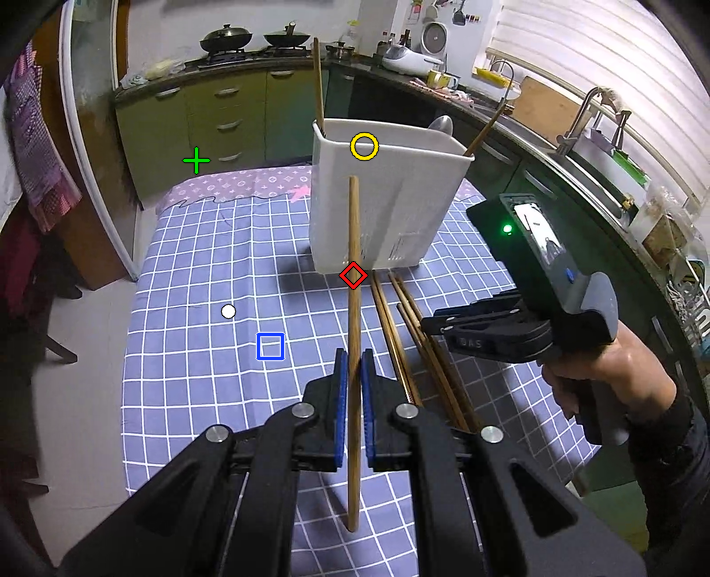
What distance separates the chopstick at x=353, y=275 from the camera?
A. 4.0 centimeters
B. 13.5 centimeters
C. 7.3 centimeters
B.
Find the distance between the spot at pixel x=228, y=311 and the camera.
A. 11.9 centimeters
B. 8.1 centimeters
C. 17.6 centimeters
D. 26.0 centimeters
D.
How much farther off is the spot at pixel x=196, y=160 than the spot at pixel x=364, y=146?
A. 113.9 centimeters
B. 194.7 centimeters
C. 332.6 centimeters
A.
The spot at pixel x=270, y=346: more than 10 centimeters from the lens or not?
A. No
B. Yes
B.
